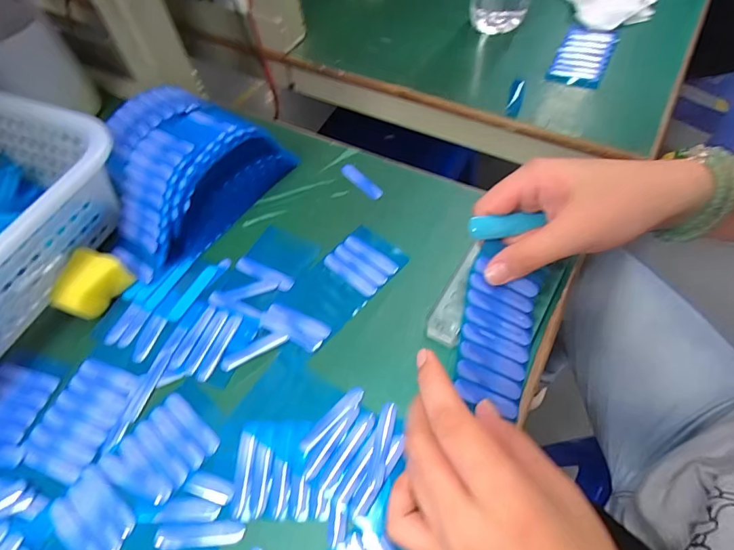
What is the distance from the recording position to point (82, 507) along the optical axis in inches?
9.81

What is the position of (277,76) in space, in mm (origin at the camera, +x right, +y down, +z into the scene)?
(-119, -264, 551)

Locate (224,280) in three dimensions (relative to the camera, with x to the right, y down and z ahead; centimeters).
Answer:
(-11.2, 0.4, 32.7)

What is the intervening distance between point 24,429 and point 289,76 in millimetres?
457

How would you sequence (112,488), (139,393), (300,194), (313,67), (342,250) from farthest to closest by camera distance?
(313,67), (300,194), (342,250), (139,393), (112,488)

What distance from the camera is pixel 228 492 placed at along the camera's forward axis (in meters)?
0.248

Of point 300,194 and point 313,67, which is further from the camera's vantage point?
point 313,67

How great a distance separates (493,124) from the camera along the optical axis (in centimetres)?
42.2

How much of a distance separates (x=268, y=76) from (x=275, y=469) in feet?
1.427

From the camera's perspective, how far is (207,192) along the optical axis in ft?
1.100

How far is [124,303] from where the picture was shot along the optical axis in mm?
324

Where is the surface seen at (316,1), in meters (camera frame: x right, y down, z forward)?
(-0.076, -0.414, 0.627)

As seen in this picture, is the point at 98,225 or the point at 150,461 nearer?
the point at 150,461

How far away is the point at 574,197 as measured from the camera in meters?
0.242

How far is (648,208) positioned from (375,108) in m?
0.336

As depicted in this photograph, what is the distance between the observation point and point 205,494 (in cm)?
25.0

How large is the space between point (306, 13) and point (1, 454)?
66.7 cm

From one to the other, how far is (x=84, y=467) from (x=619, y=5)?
0.689 m

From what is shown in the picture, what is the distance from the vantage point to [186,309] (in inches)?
12.42

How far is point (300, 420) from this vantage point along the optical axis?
0.266m

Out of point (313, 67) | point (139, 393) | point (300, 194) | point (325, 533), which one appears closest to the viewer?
point (325, 533)

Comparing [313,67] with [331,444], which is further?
[313,67]

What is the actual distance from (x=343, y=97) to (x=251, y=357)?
35.3 centimetres
